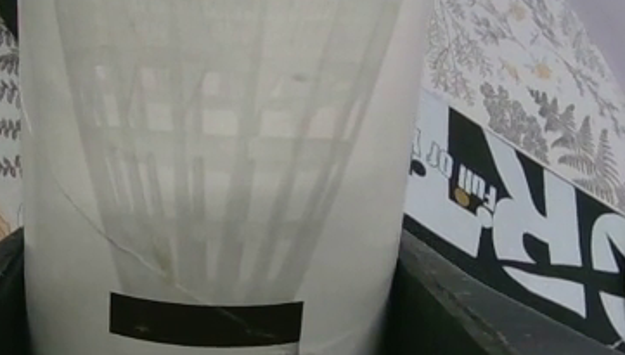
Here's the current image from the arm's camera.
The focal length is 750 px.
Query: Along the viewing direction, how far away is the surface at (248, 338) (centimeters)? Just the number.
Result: 9.7
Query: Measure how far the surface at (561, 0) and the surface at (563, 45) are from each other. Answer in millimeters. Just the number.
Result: 63
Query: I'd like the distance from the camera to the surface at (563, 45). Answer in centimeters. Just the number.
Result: 66.7
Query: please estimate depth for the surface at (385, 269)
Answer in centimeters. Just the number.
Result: 11.1
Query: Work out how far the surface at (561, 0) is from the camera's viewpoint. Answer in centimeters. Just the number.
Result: 70.6
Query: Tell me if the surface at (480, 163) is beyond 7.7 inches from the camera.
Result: Yes
